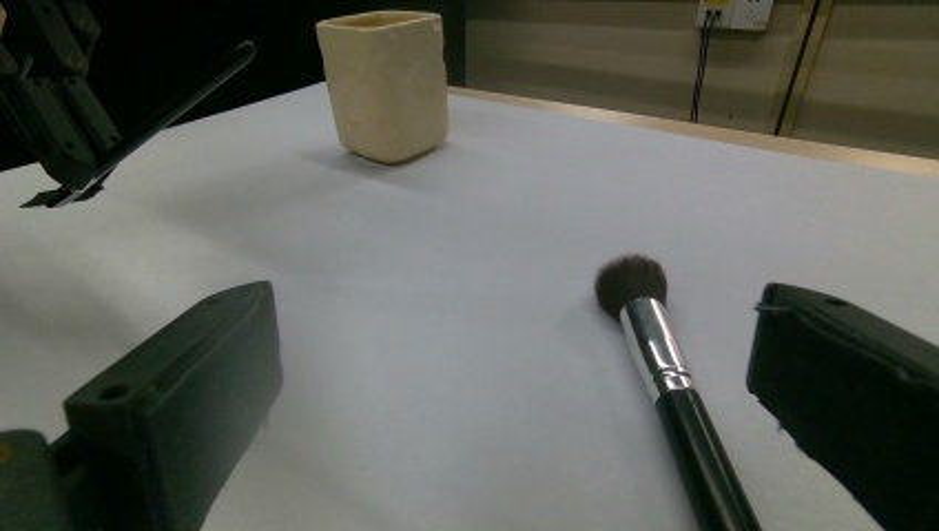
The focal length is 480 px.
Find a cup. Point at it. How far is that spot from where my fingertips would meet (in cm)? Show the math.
Where the fingertips would meet: pixel (506, 292), depth ~ 11.2 cm
Cup: pixel (386, 85), depth ~ 37.1 cm
Ahead = object depth - fingertip depth = 37.1 - 11.2 = 25.9 cm
Right of the fingertips ~ -7.2 cm
Down from the fingertips ~ -14.5 cm
Distance = sqrt(ahead**2 + right**2 + down**2) = sqrt(25.9**2 + (-7.2)**2 + (-14.5)**2) = 30.5 cm
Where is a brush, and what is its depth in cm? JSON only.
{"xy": [663, 366], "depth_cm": 18.9}
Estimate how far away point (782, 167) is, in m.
0.366
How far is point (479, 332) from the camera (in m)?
0.233
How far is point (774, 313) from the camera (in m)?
0.083
